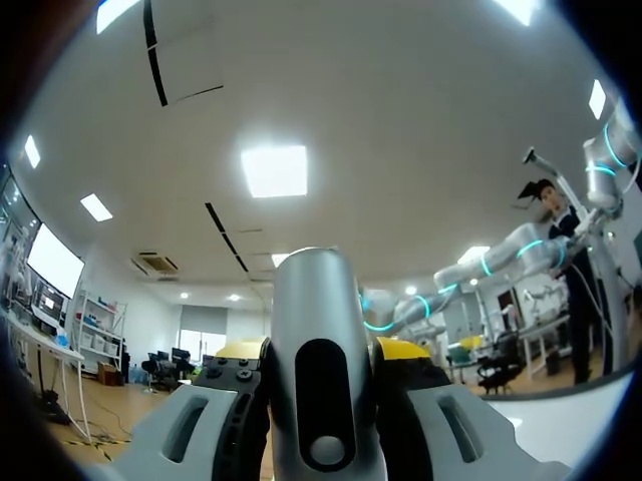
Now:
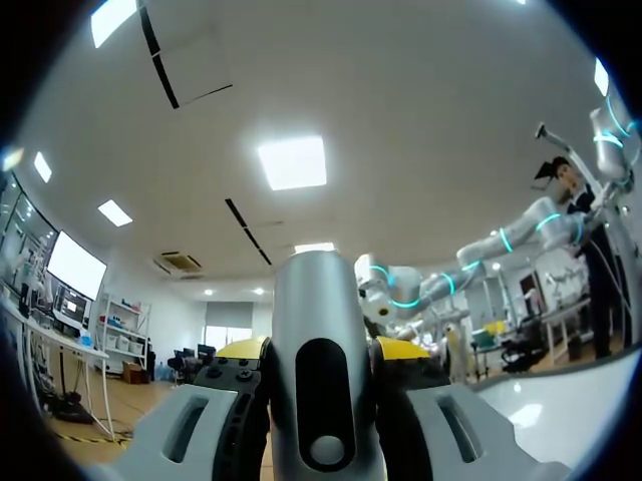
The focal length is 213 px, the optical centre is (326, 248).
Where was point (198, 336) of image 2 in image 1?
[172, 339]
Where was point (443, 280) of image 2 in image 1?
[419, 303]
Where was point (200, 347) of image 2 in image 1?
[174, 350]
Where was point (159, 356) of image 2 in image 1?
[134, 358]
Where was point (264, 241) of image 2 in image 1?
[241, 247]
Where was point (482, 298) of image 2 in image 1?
[458, 312]
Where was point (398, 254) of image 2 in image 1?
[375, 267]
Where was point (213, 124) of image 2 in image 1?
[199, 126]
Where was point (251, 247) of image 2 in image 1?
[228, 252]
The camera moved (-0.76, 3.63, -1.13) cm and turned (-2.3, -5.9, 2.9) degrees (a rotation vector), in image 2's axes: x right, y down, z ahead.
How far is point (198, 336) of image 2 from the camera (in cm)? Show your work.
Same point in image 1: (172, 339)
Lens distortion: too large to triangulate
Estimated depth: about 461.4 cm
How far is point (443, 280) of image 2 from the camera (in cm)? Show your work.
Same point in image 1: (419, 303)
Lens distortion: too large to triangulate
Estimated depth: about 65.9 cm
